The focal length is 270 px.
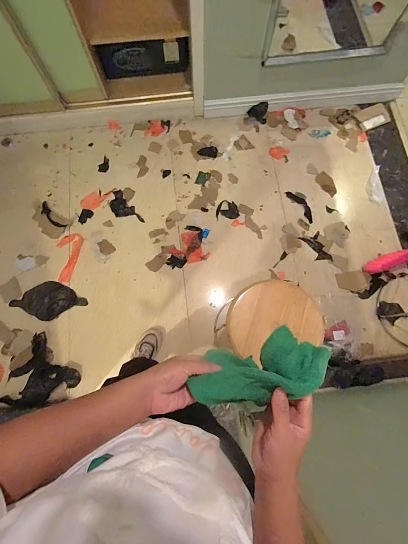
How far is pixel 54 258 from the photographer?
1277 mm

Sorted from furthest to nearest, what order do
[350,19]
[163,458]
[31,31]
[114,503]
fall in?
[350,19]
[31,31]
[163,458]
[114,503]

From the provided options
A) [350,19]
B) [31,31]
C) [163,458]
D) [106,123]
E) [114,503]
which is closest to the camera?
[114,503]

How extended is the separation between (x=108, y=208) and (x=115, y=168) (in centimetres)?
23.9

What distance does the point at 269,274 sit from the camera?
1.280 metres

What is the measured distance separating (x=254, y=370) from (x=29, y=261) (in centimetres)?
127.4

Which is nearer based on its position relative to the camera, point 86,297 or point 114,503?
point 114,503

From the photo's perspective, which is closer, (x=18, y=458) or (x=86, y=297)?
(x=18, y=458)

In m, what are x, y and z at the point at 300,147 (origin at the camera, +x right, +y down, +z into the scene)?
(0.529, -0.679, 1.488)

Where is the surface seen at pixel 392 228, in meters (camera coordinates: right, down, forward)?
(0.943, -0.219, 1.365)

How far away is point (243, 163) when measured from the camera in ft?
4.768

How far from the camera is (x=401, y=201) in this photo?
1417 millimetres

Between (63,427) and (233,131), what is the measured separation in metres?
1.541

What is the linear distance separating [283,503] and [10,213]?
5.166 feet

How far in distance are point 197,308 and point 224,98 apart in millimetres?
1103

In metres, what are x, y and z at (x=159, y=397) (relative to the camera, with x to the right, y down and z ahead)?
(-0.059, 0.165, 0.358)

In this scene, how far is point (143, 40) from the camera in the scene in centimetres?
135.8

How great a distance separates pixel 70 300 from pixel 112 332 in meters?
0.254

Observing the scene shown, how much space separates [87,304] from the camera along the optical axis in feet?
4.112

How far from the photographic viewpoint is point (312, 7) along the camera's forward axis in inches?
70.41

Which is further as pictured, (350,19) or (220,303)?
(350,19)

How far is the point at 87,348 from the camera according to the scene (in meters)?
1.185

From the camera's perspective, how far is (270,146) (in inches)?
58.30
